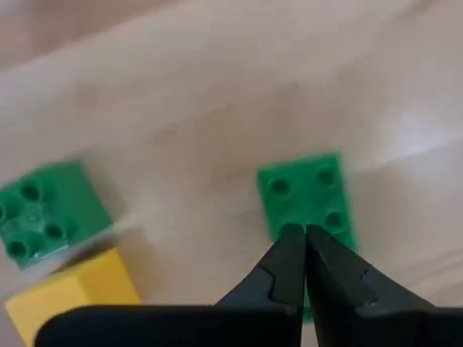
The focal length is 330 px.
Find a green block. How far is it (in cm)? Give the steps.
Position in the image: (44, 212)
Edge pixels: (26, 175), (62, 248)
Size in the image = √((62 - 26)² + (248 - 175)²) = 81 px
Actual size ≈ 3.0 cm
Distance = focal length × actual size / size in the image = 330 × 3.0 / 81 = 12.2 cm
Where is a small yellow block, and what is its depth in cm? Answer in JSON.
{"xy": [94, 283], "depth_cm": 12.3}
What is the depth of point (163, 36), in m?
0.129
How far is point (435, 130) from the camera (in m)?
0.134
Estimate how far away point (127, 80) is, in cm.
13.2
